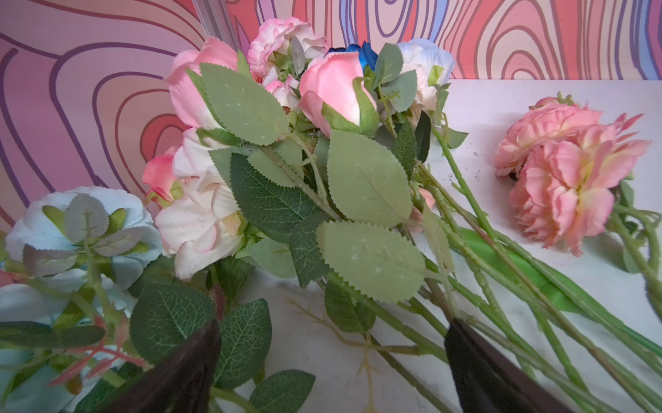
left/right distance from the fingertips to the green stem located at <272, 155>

1.4 inches left.

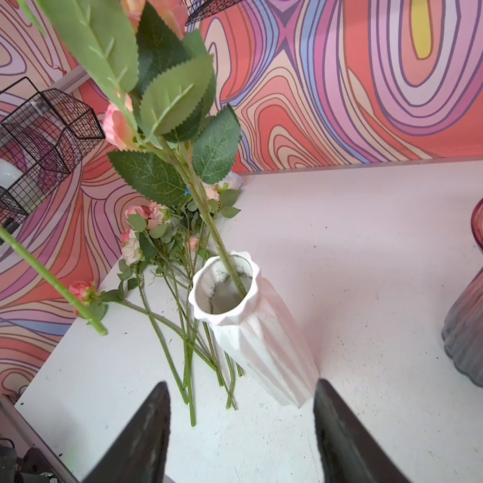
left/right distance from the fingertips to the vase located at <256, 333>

0.8 inches right.

